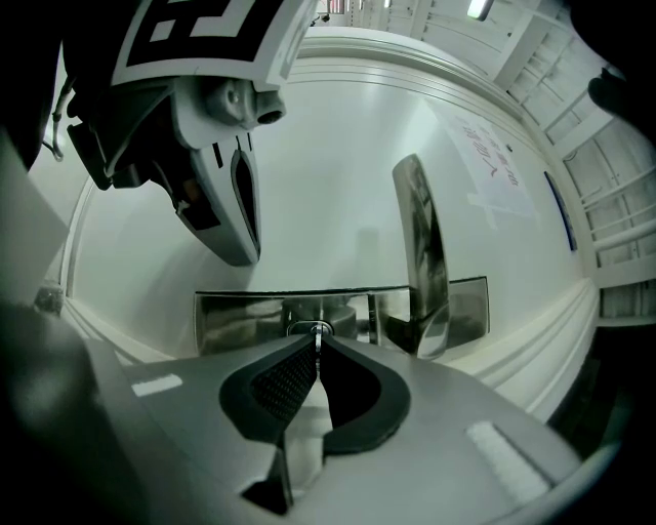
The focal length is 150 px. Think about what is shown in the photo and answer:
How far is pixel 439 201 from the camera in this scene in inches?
6.30

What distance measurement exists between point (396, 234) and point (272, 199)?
139 millimetres

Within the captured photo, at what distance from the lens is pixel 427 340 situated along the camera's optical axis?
2.79 inches

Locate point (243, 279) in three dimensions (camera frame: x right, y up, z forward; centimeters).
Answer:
(-8.1, -2.0, 14.1)

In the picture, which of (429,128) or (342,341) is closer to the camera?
(342,341)

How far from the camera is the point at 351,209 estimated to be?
15.7 cm

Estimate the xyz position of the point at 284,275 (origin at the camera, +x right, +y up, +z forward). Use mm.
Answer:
(-40, -15, 142)

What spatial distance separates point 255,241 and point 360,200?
114mm

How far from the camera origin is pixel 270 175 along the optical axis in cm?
16.8

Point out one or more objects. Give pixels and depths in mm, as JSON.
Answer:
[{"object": "lock plate", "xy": [236, 318], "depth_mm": 130}, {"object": "round keyhole", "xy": [308, 328], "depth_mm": 134}]

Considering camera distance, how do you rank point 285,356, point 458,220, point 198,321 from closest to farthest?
point 285,356, point 198,321, point 458,220

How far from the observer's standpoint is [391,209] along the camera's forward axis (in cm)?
15.8

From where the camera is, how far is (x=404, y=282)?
14.0 cm

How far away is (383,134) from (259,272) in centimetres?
24.9

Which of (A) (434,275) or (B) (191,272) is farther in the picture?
(B) (191,272)

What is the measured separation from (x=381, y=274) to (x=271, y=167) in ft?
0.59

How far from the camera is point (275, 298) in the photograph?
0.13m

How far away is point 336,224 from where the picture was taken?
0.15 metres
